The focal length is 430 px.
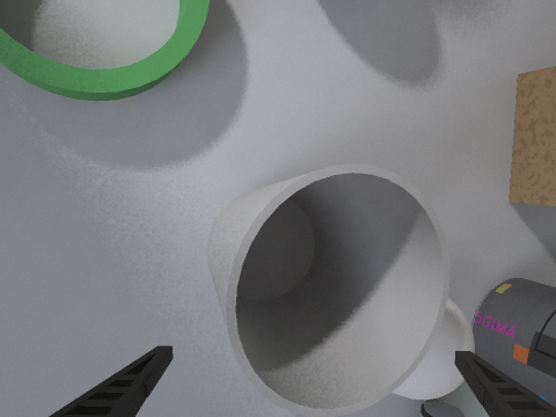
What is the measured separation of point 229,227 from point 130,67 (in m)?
0.074

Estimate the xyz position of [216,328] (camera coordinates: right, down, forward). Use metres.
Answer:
(-0.031, 0.060, 0.216)

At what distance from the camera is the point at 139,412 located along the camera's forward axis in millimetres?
206

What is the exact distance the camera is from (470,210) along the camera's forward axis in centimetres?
27.2

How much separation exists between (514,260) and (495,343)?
0.066 metres

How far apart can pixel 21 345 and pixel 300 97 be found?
17.1 cm

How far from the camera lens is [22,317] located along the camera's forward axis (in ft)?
0.603

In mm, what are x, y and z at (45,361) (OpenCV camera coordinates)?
(-101, 67, 189)

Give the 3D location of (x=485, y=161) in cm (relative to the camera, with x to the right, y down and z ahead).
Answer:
(13.6, -3.1, 27.3)

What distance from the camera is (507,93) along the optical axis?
275 mm

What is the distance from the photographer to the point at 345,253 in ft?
0.675

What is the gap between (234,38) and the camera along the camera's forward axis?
0.673ft

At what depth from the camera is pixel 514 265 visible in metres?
0.293

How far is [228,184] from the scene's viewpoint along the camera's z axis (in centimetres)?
21.1

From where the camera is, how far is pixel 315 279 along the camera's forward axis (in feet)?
0.720

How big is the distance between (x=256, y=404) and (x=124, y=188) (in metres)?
0.133
